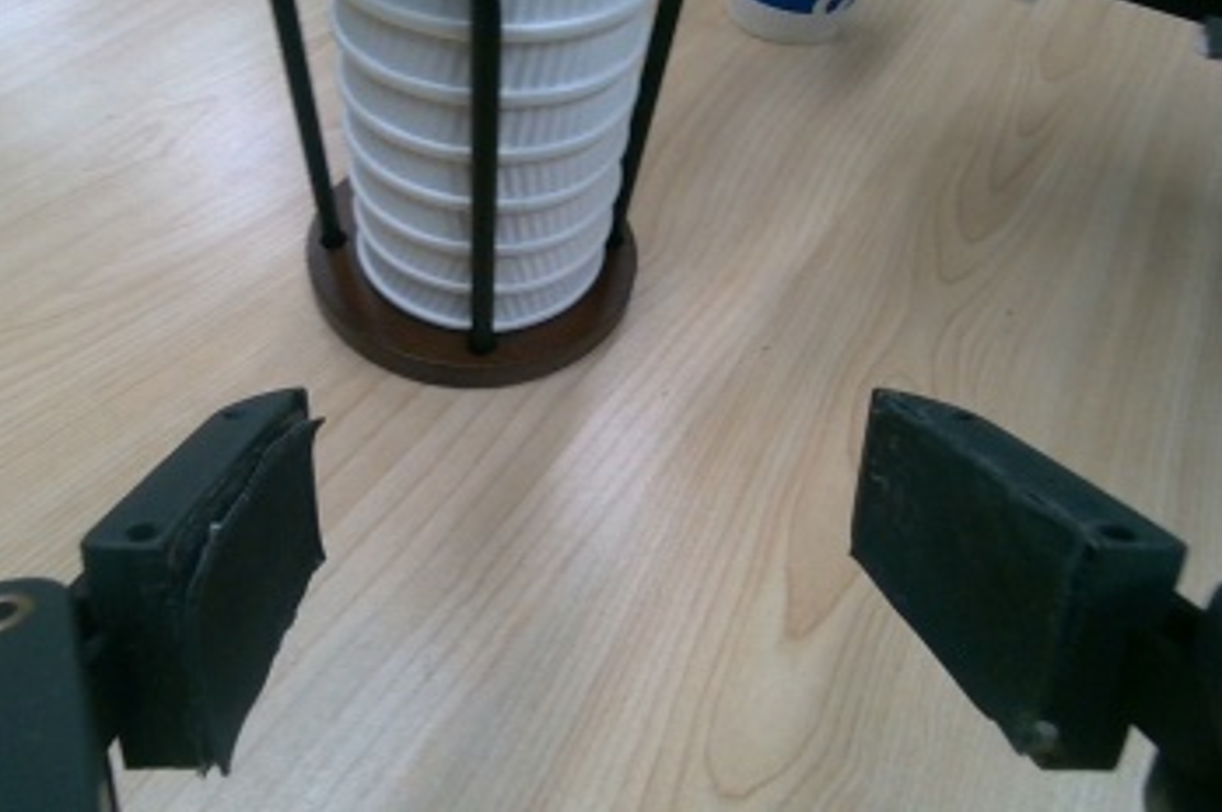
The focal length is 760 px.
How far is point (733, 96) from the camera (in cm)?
33.3
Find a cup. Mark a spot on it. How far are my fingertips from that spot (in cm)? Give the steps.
Where the fingertips would meet: pixel (573, 442), depth: about 11.4 cm
Cup: pixel (789, 5), depth: about 35.5 cm
Forward = object depth - fingertip depth = 35.5 - 11.4 = 24.1 cm
Right of the fingertips: about 12.2 cm
Down from the fingertips: about -19.0 cm
Straight-line distance = sqrt(forward^2 + right^2 + down^2) = sqrt(24.1^2 + 12.2^2 + (-19.0)^2) = 33.0 cm
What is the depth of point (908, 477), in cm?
8.9
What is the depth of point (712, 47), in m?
0.36
